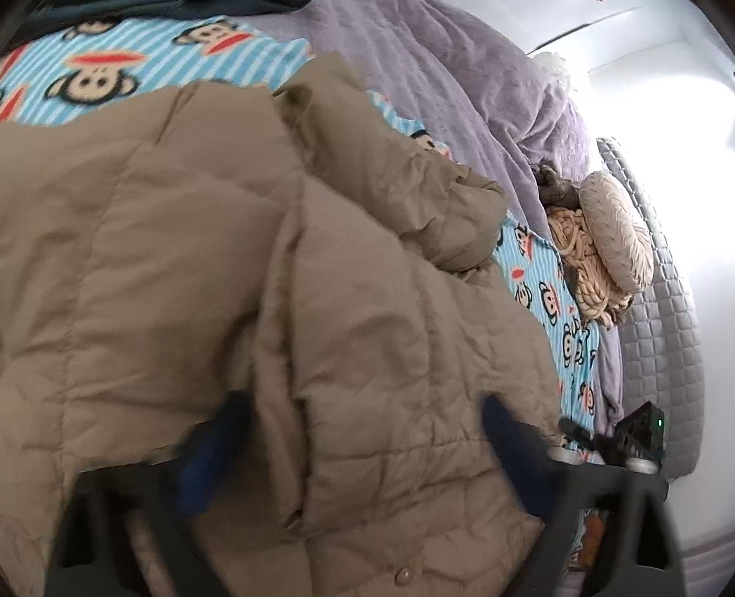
What's the depth of the point at x=587, y=234 in this frame? Give it in inches.
24.9
Need to know if the point at x=569, y=172 is further from the camera than the point at x=397, y=209.
Yes.
Which has the lower depth value, the point at x=536, y=509 or the point at x=176, y=123?
point at x=536, y=509
What's the distance from my viewpoint to the point at x=620, y=300? Give it in inches.
26.4
Quick one: depth of the point at x=506, y=132? Give it in inches.
24.1
